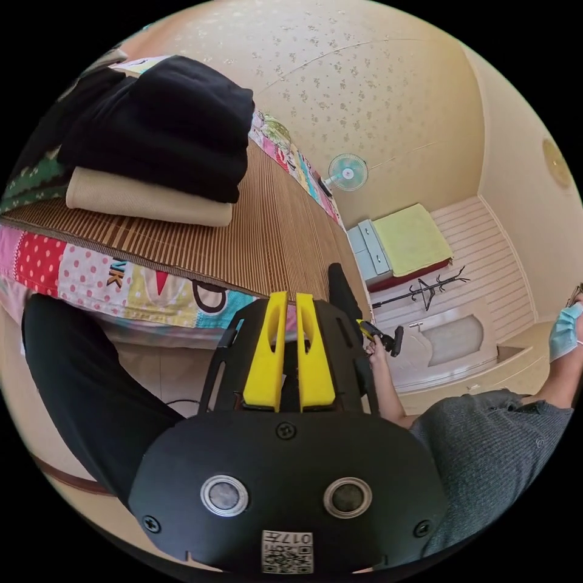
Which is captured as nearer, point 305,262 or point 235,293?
point 235,293

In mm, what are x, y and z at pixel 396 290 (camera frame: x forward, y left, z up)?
(2418, -1621, 105)

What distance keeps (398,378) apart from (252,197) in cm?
289.6

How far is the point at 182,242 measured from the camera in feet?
0.907

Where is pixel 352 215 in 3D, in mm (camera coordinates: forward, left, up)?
(2370, -911, 1255)

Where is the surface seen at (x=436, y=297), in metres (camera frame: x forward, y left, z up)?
(2.028, -2.129, 0.001)

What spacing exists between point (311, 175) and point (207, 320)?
5.492 feet

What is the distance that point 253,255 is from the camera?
1.475 feet

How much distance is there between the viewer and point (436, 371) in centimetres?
186.7

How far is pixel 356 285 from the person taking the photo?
3.918 ft

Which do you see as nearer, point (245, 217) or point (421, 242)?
point (245, 217)

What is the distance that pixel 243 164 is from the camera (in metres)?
0.237

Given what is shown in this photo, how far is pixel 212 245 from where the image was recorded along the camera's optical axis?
33.5cm

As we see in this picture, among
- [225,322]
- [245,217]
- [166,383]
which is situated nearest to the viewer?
[225,322]

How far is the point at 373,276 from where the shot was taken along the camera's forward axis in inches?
87.40

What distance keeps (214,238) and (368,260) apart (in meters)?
2.361

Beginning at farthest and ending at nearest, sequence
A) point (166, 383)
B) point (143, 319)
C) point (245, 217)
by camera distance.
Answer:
1. point (166, 383)
2. point (245, 217)
3. point (143, 319)

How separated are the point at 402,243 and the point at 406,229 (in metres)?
0.254

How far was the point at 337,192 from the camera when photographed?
6.418 ft

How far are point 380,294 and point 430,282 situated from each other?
2.729 feet

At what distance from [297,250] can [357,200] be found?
2.045m

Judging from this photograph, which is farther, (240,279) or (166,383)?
(166,383)

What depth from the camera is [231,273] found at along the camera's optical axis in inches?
14.09
